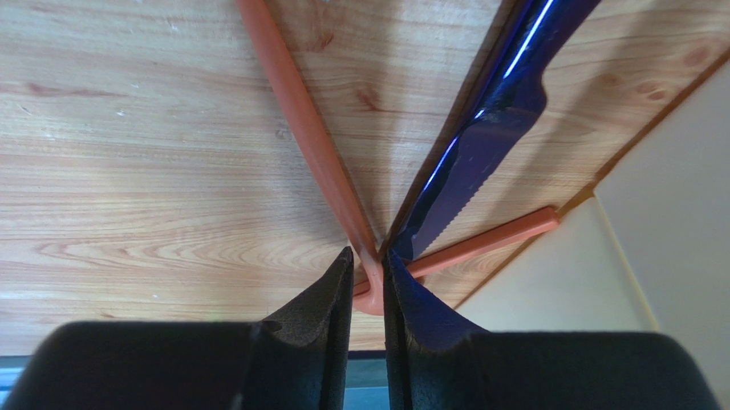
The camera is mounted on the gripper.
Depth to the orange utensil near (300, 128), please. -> 9.3 centimetres
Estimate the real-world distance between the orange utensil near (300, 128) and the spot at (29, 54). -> 5.8 centimetres
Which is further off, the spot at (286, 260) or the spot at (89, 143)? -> The spot at (286, 260)
